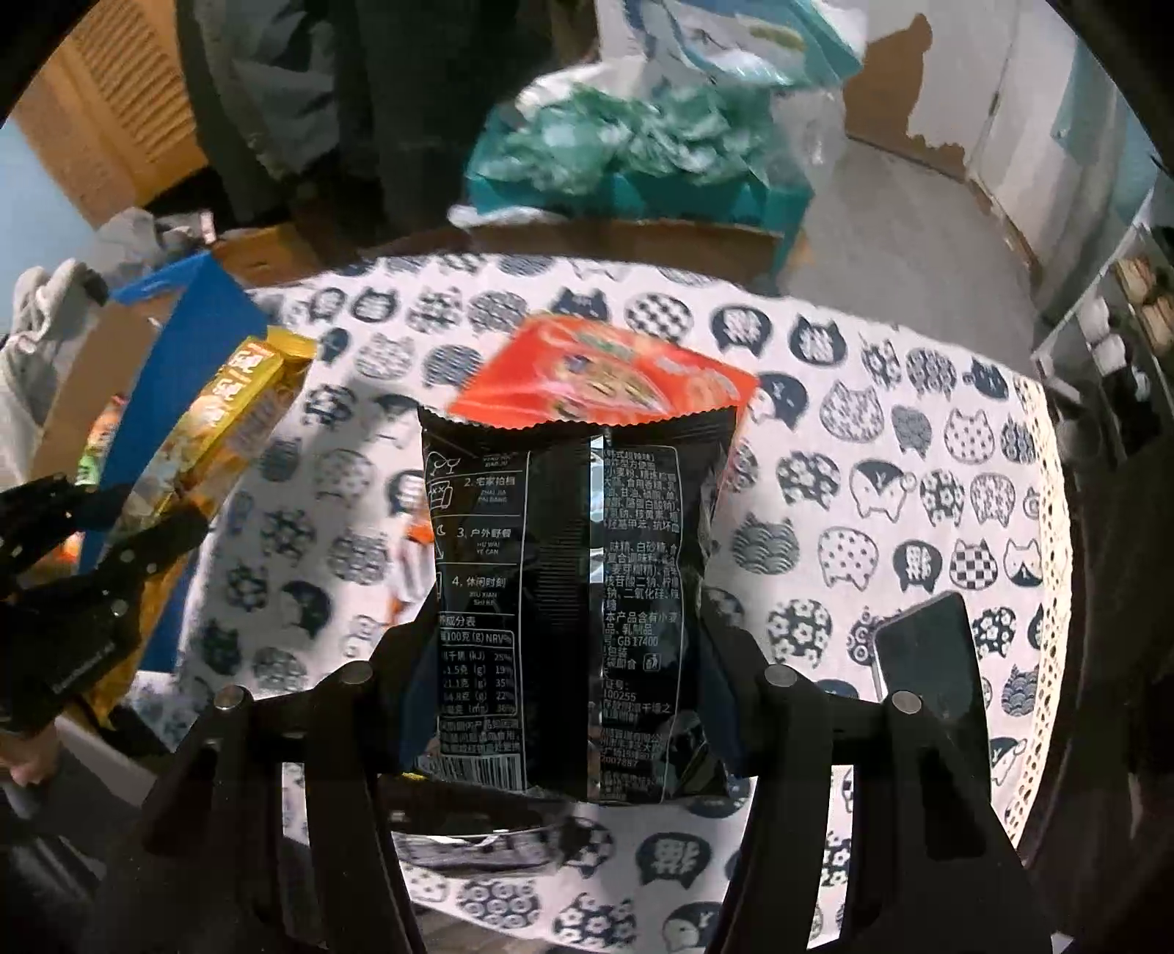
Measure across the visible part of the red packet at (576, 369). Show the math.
True size: about 13.7 cm
Endpoints: (478, 372), (729, 365)
Apparent size = sqrt((729 - 478)^2 + (372 - 365)^2) = 251 px
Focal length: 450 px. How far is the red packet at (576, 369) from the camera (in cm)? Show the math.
Distance = focal length * true size / apparent size = 450 * 13.7 / 251 = 24.6 cm
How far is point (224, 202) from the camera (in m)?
0.678
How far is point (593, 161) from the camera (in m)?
0.303
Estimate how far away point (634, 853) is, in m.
0.163
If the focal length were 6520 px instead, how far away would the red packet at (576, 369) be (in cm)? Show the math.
Distance = focal length * true size / apparent size = 6520 * 13.7 / 251 = 355.9 cm
